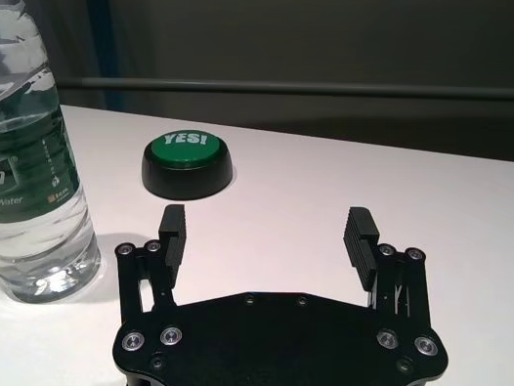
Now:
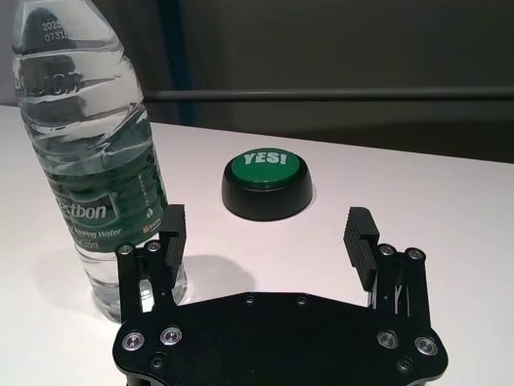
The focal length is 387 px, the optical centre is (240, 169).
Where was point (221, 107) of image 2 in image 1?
[150, 97]
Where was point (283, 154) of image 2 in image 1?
[204, 136]
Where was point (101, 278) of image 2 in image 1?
[3, 253]
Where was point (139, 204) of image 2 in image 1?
[43, 171]
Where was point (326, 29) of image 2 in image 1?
[255, 24]
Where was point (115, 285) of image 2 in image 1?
[19, 261]
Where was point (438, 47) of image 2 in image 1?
[357, 47]
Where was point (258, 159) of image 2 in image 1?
[178, 139]
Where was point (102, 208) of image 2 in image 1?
[0, 174]
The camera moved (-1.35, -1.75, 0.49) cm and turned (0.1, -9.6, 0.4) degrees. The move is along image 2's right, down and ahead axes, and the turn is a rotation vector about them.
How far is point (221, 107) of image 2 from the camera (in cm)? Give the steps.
Match in image 1: (150, 97)
Lens distortion: small
Corrected for the turn = (150, 97) rotated by (-0.1, 9.6, -0.4) degrees = (216, 100)
Disparity in y = 100 − 107 = -7 px, too small to triangulate
Depth ≈ 100.6 cm
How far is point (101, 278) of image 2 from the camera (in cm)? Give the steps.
Match in image 1: (3, 253)
Lens distortion: small
Corrected for the turn = (3, 253) rotated by (-0.1, 9.6, -0.4) degrees = (85, 248)
Disparity in y = 248 − 278 = -30 px
Pixels from centre = 248 − 169 = 79 px
Depth = (focal length × move down − pixels from centre × move ahead) / disparity = (387 × (-1.75) − 79 × 0.49) / (-30) = (-677.25 − 38.71) / (-30) = -715.96 / (-30) = 23.9 cm
